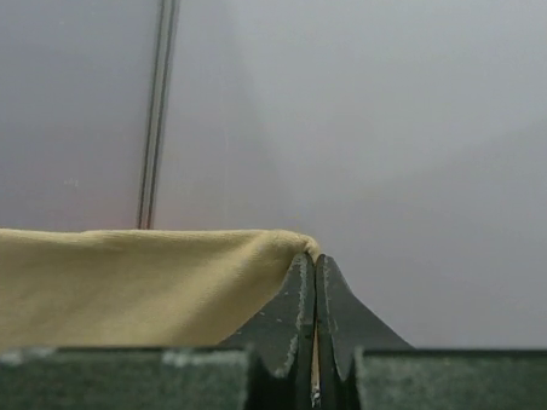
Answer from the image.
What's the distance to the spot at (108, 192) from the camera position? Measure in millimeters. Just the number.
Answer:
1080
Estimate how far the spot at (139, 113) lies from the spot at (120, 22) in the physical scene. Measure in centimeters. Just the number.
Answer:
19
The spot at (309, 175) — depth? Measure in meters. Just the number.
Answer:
0.89
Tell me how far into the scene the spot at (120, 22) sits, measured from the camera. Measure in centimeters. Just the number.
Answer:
96
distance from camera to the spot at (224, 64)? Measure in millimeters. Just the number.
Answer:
964
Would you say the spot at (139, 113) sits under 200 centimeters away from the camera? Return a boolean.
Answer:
True
